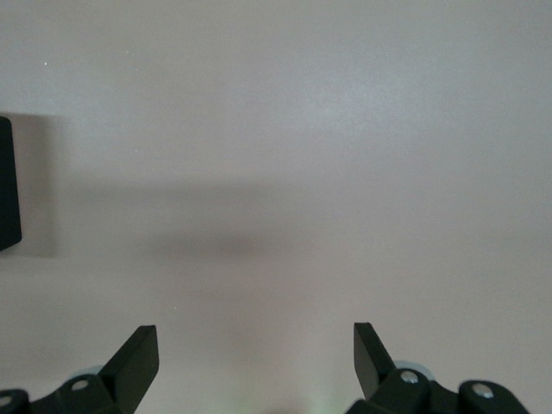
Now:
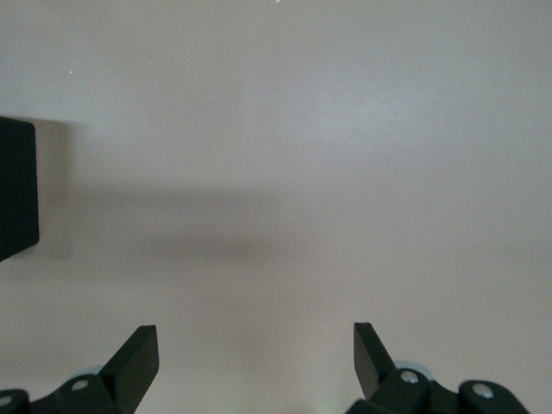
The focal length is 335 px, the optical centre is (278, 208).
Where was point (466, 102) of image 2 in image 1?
[453, 85]
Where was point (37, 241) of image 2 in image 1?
[20, 240]
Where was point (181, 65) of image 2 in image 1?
[160, 53]
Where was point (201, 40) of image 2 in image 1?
[179, 26]
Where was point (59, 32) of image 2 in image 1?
[31, 21]
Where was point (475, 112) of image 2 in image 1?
[463, 95]
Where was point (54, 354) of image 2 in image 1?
[44, 353]
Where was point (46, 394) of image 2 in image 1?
on the gripper
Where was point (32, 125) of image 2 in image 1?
[8, 120]
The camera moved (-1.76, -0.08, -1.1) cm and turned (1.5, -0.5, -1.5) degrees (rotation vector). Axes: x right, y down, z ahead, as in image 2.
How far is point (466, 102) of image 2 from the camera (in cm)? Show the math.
Match in image 1: (453, 85)
Lens distortion: small
With the camera's turn undone = (453, 85) rotated by (-1.5, 0.5, 1.5) degrees = (458, 99)
Shift in x = 458 - 466 = -8 px, too small to triangulate
Depth by eye ≈ 53.3 cm
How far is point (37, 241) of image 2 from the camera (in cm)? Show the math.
Match in image 1: (20, 240)
Lens distortion: small
With the camera's turn undone = (20, 240) rotated by (-1.5, 0.5, 1.5) degrees = (23, 242)
Shift in x = 23 - 37 = -14 px
Pixels from centre = 23 - 278 = -255 px
Depth = (focal length · move right - pixels from centre · move ahead) / shift = (335 · (-1.76) - (-255) · (-1.1)) / (-14) = (-589.6 - 280.5) / (-14) = -870.1 / (-14) = 62.1 cm
